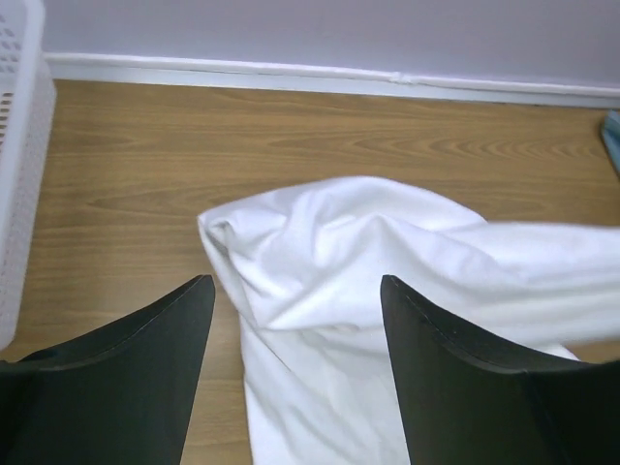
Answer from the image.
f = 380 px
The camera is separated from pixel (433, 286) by 32.5 centimeters.
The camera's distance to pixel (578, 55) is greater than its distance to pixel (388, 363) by 8.1 centimeters.
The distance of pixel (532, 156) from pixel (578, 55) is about 13.4 centimeters.
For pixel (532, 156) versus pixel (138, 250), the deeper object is pixel (532, 156).
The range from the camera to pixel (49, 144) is 39.8 centimeters.
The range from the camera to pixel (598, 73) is 49.1 centimeters.
